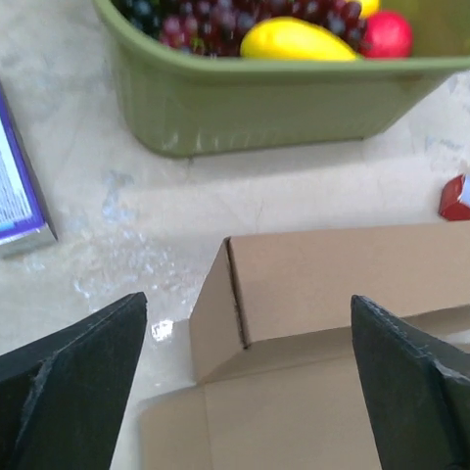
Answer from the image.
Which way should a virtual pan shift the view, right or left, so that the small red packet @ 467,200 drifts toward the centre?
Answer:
Right.
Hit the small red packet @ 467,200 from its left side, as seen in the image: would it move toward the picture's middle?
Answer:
No.
